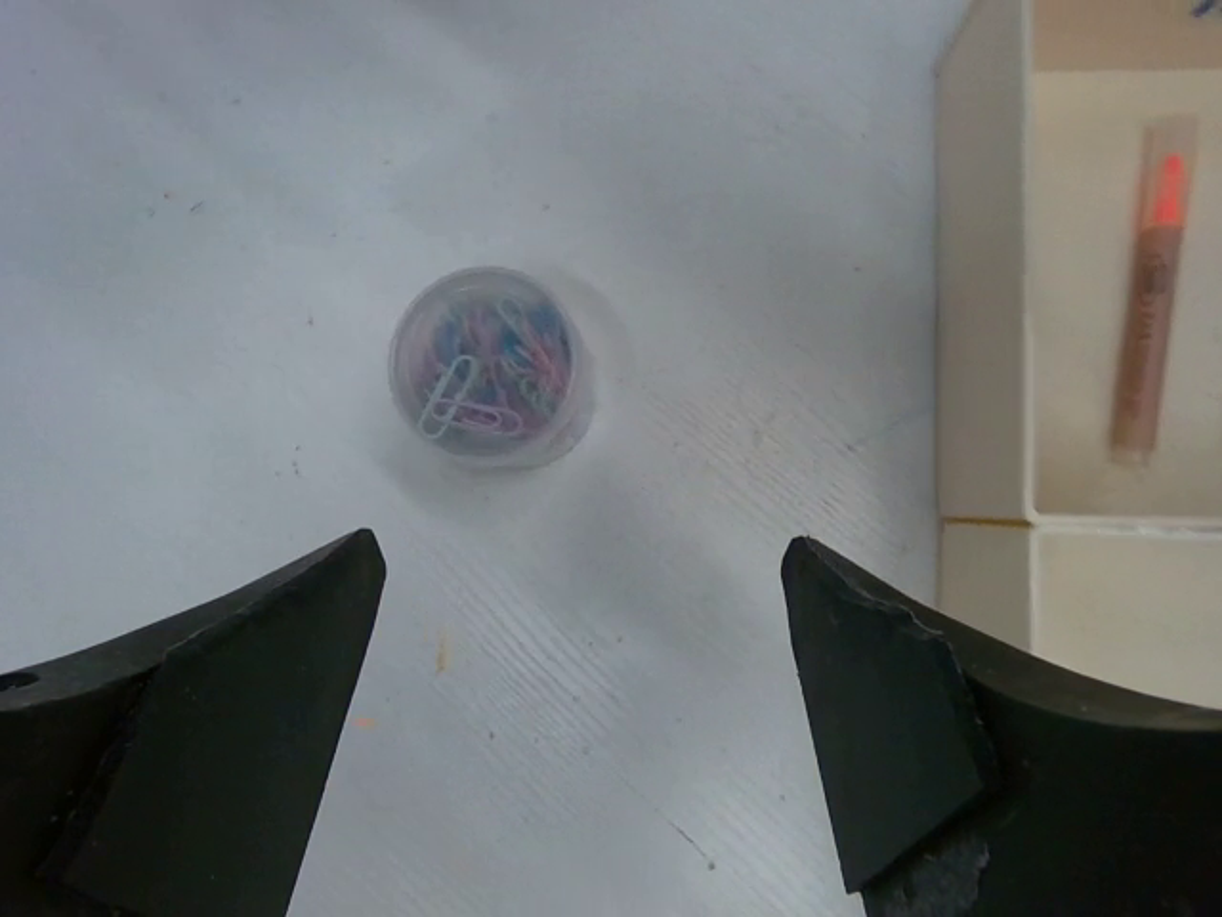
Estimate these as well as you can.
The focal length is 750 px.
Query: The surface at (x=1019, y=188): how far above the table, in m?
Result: 0.068
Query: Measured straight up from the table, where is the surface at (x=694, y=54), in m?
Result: 0.000
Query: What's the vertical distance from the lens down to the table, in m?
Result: 0.271
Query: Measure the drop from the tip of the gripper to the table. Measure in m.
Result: 0.122
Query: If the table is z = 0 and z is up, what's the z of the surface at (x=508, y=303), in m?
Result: 0.032
